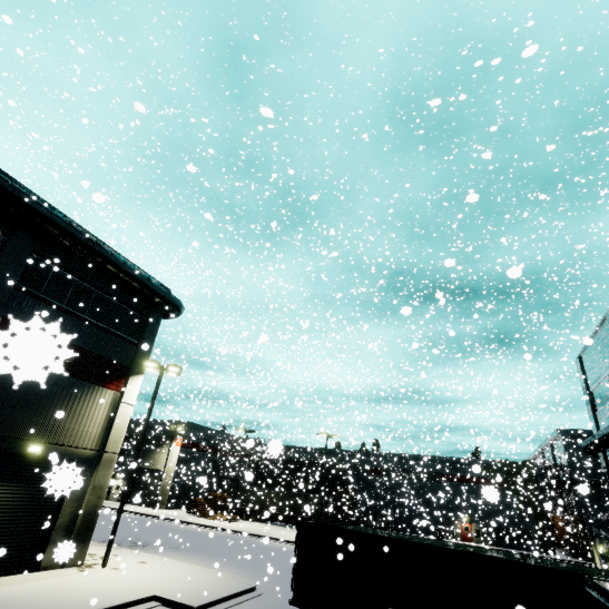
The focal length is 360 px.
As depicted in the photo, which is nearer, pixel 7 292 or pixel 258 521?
pixel 7 292

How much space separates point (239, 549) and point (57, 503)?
15272 millimetres

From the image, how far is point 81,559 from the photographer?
1674cm

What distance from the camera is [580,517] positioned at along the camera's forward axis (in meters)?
45.8

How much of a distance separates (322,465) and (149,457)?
24.7 meters

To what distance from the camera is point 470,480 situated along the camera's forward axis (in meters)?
52.4

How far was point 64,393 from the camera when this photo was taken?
16897 millimetres

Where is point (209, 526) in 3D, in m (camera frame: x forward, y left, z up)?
(35.49, 9.45, -22.09)

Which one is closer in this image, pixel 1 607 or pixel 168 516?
pixel 1 607

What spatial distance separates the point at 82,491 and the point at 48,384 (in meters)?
5.58

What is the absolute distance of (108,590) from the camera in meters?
13.9

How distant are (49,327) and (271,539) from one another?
38788 millimetres

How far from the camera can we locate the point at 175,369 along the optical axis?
20898mm

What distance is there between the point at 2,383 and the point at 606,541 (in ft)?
121

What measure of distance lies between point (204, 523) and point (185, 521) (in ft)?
6.68

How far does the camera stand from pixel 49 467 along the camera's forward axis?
16.3 meters

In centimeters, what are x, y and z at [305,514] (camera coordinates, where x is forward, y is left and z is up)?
(4467, -11, -2643)

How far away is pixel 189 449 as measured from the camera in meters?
50.3

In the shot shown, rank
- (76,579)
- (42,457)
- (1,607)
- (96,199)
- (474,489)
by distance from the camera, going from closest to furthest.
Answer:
(96,199) → (1,607) → (76,579) → (42,457) → (474,489)

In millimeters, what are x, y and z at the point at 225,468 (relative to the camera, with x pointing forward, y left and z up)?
(56812, 12644, -26123)

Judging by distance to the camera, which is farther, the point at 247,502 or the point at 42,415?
the point at 247,502

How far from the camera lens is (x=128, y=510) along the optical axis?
39.9 meters

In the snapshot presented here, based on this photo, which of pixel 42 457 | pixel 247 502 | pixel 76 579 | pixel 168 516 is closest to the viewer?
pixel 76 579
